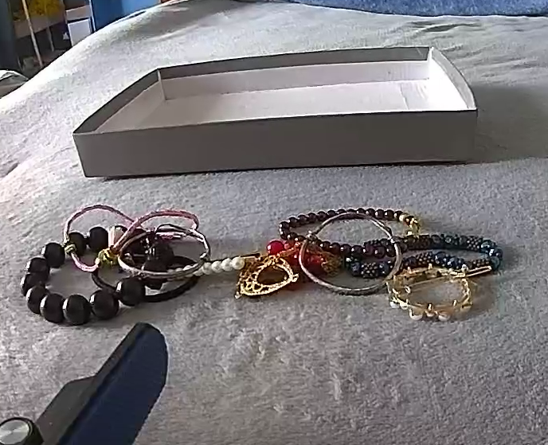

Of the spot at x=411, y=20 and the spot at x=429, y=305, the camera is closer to the spot at x=429, y=305.
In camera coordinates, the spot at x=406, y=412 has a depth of 15.7 cm.
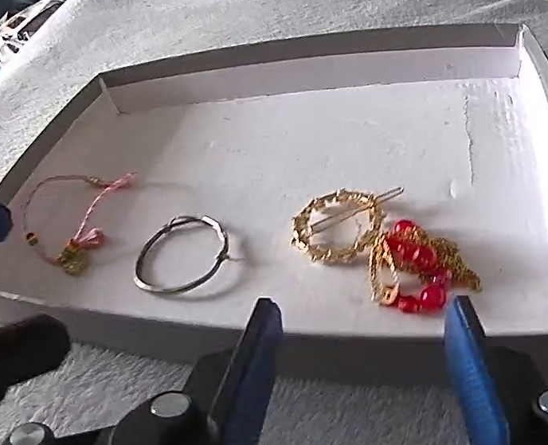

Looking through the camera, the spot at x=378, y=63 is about 27.0 cm away.
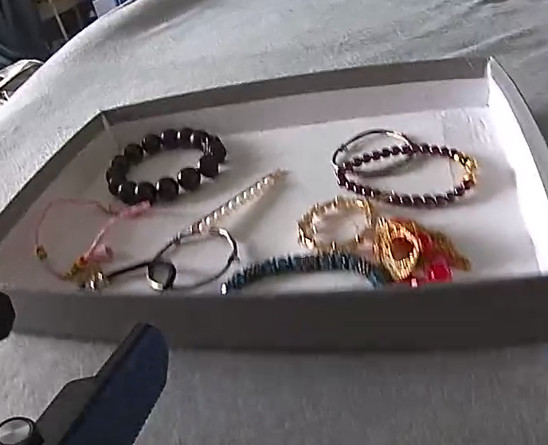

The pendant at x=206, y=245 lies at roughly 25.4 cm from the camera.
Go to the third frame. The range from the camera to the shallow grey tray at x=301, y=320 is 17.0 cm.
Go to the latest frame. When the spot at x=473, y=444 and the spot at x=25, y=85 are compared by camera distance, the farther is the spot at x=25, y=85.
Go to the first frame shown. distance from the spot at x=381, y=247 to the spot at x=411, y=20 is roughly 67.9 cm
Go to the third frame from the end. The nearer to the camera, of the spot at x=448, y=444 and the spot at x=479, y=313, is the spot at x=448, y=444.
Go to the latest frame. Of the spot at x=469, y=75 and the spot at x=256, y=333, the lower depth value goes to the spot at x=256, y=333.
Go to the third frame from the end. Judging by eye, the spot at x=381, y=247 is 23.6 cm from the camera.
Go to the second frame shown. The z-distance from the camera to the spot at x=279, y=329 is 11.6 cm.
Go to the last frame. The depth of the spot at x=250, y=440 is 16.1 cm.
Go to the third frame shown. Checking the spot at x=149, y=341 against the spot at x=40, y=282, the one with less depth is the spot at x=149, y=341.
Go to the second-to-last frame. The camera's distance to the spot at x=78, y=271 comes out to 24.3 cm.
